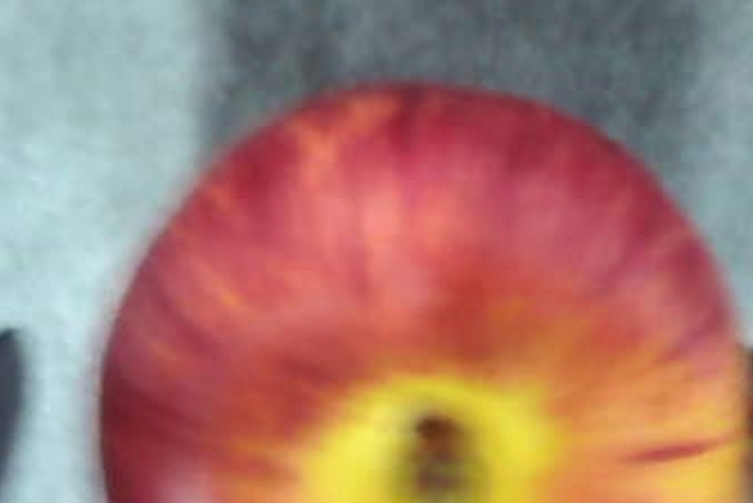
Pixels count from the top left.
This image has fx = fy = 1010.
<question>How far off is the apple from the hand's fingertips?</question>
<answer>3.9cm</answer>
